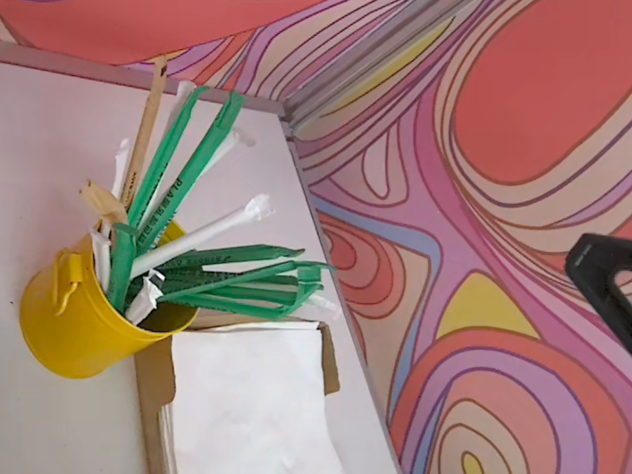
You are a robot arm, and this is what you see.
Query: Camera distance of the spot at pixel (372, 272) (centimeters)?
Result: 83.8 cm.
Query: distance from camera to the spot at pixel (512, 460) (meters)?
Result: 0.729 m.
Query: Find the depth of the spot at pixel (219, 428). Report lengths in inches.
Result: 19.5 in.
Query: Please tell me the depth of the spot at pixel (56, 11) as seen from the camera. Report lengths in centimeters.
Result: 53.7 cm.
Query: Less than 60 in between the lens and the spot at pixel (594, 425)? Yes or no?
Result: Yes.
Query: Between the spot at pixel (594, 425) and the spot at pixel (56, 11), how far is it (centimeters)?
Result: 66.0 cm.
